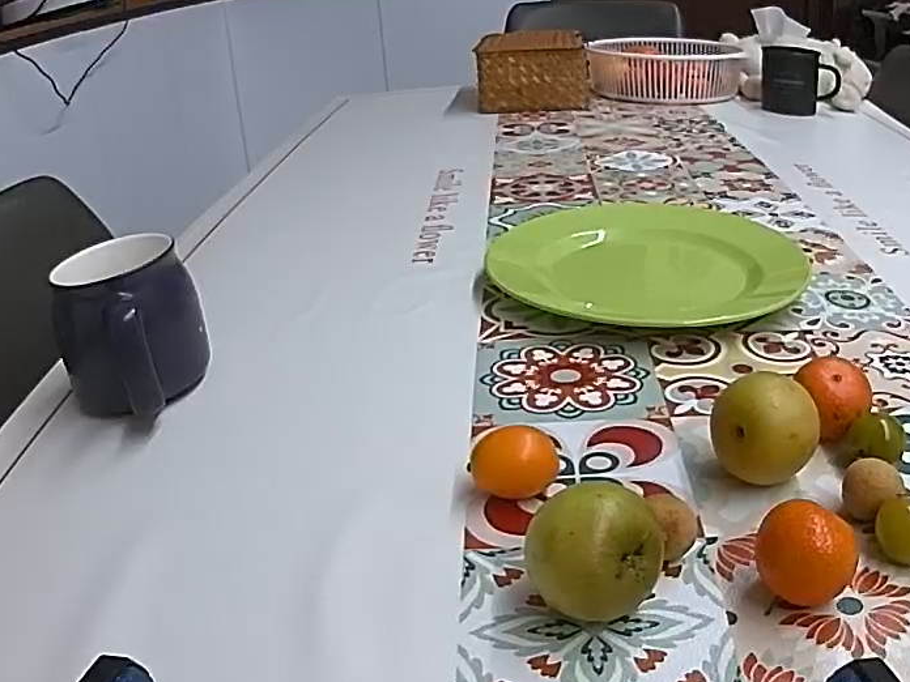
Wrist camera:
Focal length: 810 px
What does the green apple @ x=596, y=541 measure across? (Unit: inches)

1.9 inches

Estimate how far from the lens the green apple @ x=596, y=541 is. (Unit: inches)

10.4 inches

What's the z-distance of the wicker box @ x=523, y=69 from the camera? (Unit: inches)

40.9 inches

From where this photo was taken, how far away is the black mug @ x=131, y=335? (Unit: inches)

15.3 inches

